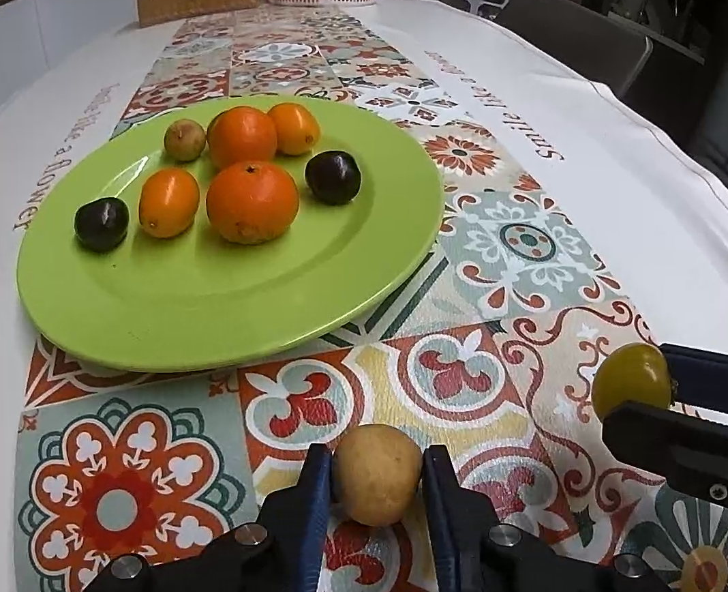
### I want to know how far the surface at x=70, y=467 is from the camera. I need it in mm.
Depth: 115 mm.

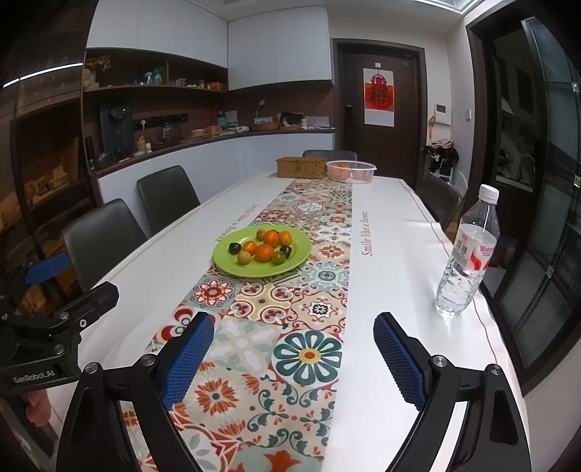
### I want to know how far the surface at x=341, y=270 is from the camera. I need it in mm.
Depth: 441 mm.

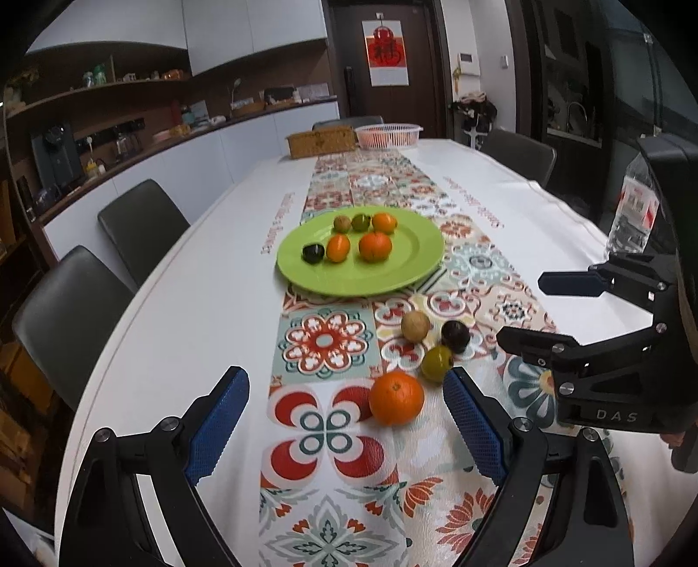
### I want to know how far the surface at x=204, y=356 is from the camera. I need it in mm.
Depth: 256 mm.

